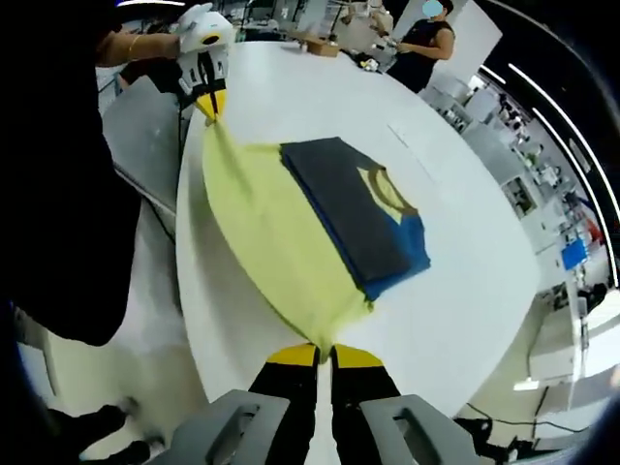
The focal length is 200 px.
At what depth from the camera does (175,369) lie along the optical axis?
24.8cm

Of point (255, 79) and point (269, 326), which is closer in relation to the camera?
point (269, 326)

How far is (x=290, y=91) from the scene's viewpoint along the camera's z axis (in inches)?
19.99

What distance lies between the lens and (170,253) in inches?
11.96

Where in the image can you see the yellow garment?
(266, 237)

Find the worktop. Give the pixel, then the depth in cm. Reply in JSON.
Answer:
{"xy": [466, 320], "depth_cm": 30.9}

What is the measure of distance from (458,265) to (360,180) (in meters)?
0.270

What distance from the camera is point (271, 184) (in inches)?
12.58

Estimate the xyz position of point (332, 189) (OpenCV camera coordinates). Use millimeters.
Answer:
(21, -102, 346)

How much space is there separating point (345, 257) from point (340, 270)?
2.2 centimetres

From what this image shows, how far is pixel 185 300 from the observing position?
8.57 inches

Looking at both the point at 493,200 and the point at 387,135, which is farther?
the point at 493,200

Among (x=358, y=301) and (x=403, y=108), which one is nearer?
(x=358, y=301)

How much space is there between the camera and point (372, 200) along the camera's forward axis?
0.358 metres

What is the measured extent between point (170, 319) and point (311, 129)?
0.487 m

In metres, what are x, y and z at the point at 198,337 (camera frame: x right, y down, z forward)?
(-0.151, 0.110, 0.203)

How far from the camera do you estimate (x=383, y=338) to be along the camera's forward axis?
261mm

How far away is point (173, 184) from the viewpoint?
29.4cm

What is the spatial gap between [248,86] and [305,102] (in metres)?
0.214
